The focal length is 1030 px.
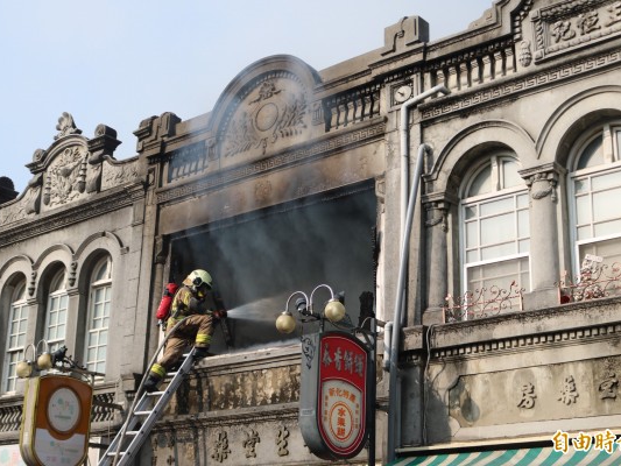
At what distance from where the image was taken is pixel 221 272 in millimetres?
19931

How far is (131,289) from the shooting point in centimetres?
1922

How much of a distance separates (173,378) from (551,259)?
6722 mm

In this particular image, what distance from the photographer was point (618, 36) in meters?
14.3

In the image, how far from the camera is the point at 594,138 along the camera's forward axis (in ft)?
48.2

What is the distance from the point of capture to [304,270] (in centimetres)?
2036

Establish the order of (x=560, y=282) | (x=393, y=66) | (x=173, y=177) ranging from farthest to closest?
(x=173, y=177) > (x=393, y=66) > (x=560, y=282)

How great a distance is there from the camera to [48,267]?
21244mm

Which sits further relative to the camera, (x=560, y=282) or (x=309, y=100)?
(x=309, y=100)

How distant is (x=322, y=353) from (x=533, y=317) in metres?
2.86

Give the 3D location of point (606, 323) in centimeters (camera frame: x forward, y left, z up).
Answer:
(1307, -375, -114)

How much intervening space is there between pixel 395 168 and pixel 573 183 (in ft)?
9.41

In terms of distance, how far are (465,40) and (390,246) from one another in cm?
338

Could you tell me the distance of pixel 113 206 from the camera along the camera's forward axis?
66.9 ft

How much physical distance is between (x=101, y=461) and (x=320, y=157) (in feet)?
19.9

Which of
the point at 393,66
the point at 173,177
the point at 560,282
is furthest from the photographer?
the point at 173,177

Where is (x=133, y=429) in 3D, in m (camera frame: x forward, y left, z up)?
(17.25, 2.97, -3.29)

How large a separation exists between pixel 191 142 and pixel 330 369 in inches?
271

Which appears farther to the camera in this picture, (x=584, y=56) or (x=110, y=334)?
(x=110, y=334)

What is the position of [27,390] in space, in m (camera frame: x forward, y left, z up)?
(17.09, 4.70, -2.62)

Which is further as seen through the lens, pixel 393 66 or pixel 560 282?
pixel 393 66

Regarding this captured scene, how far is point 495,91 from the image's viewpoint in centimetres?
1543

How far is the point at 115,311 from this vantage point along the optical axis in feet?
64.0
